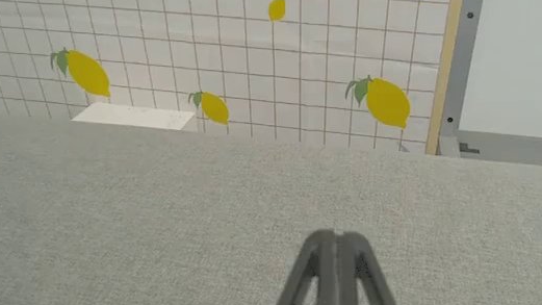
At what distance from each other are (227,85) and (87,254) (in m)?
0.71

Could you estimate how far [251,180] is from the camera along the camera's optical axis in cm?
40.1

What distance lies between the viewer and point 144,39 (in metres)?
1.00

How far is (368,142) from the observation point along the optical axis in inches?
38.54

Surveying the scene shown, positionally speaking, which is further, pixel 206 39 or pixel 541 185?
pixel 206 39

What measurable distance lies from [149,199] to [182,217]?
1.37 inches

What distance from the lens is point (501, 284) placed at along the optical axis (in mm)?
289

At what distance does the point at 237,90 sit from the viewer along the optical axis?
1.00 meters

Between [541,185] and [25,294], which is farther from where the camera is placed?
[541,185]

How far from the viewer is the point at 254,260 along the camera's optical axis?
1.025 ft

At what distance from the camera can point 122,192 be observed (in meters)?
0.39

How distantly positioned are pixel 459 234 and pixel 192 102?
0.78 m

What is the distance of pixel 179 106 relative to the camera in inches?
41.50

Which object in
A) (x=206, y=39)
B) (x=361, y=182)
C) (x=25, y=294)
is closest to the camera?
(x=25, y=294)

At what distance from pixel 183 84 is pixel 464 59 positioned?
55.4 cm

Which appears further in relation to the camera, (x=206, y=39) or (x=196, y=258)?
(x=206, y=39)

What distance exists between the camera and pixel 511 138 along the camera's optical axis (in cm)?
108.7

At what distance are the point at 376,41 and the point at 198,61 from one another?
13.14 inches

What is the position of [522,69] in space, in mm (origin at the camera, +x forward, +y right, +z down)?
(1008, 506, -167)

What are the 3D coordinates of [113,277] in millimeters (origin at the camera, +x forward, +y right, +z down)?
(304, -91, 74)

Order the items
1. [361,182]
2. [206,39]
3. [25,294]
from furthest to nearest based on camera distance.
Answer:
[206,39] > [361,182] > [25,294]

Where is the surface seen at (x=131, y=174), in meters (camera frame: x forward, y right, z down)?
(0.410, -0.107, 0.018)

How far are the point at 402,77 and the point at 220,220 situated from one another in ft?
2.10
